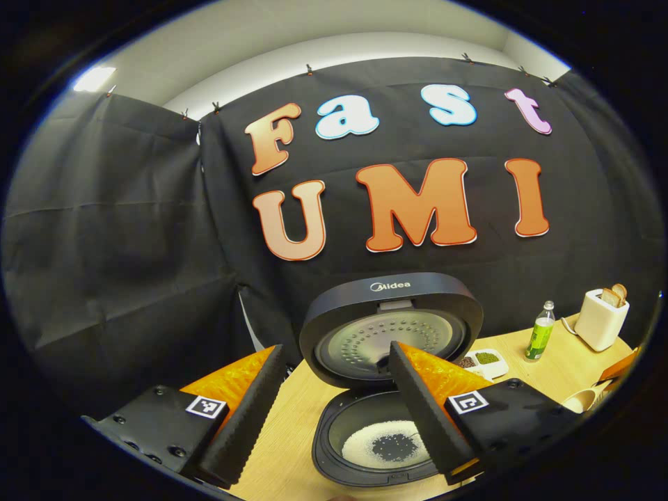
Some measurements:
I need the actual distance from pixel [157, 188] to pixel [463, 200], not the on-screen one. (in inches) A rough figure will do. 43
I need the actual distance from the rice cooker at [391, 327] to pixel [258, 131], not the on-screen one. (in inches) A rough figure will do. 39
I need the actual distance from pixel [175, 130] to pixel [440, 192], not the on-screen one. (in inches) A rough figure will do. 47
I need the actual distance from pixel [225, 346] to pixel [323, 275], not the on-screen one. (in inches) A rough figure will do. 23
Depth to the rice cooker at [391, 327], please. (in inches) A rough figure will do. 10
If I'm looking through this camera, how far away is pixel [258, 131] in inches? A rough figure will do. 32
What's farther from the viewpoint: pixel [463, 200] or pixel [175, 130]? pixel [175, 130]
